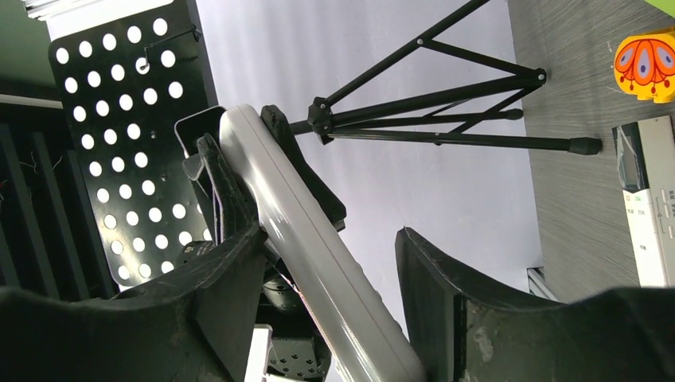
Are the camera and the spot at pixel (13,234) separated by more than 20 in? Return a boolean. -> true
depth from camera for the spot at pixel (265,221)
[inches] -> The camera is 5.3 in from the spot at pixel (265,221).
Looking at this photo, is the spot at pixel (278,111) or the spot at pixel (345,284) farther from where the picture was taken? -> Looks like the spot at pixel (278,111).
